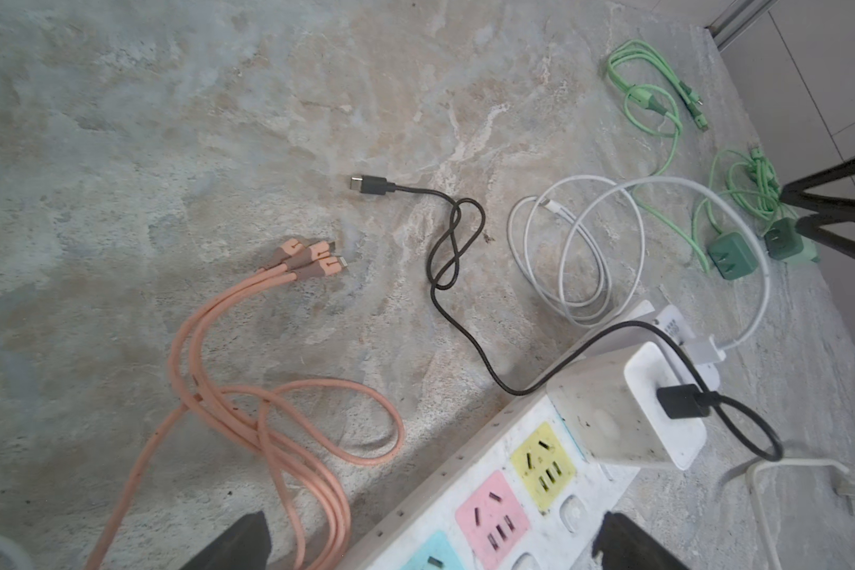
In the gripper's frame, the plug at (375, 185) sits relative to its pointing line, up or down, at 61 millimeters up.
To grasp the white power strip, the jaws have to slide right.
The side-to-side move that centers the gripper on the plug at (375, 185) is 36 millimeters left.
The gripper's remaining advance to be level with the plug at (375, 185) is 186 millimeters.
Judging by the wrist camera, the tool tip reaches alignment with the white power strip by moving down.
